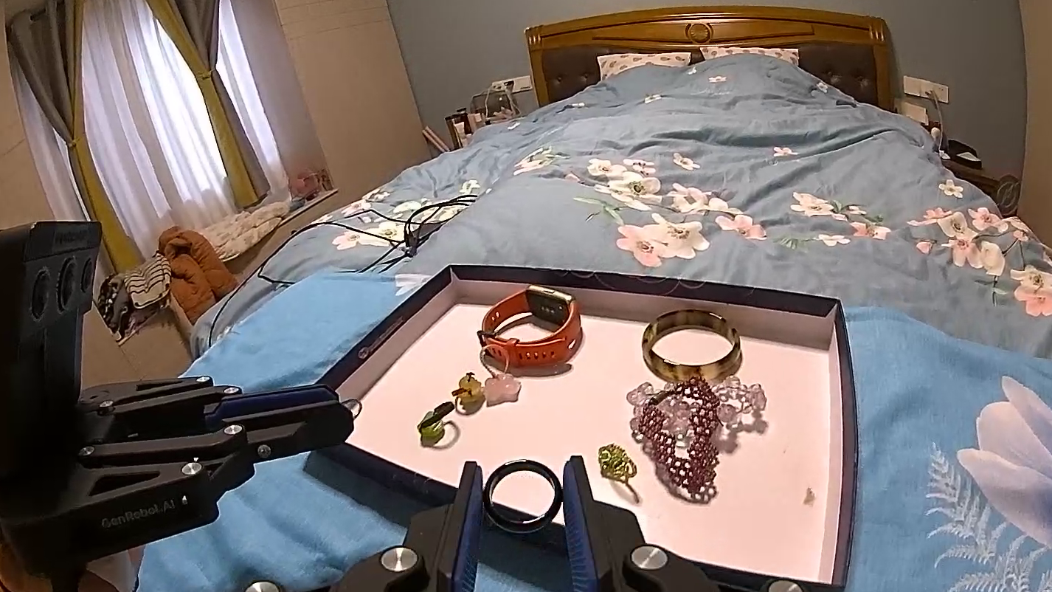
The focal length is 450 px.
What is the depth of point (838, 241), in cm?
52.3
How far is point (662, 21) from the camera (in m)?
1.590
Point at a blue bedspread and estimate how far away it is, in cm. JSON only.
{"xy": [740, 170], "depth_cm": 80.0}
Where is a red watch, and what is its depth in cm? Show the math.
Location: (544, 303)
Edge pixels: (481, 329), (581, 324)
Apparent size = √((581 - 481)² + (329 - 324)²) = 100 px
Real size ≈ 7.0 cm
Depth = focal length × real size / apparent size = 450 × 7.0 / 100 = 31.5 cm
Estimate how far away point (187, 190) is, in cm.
185.5
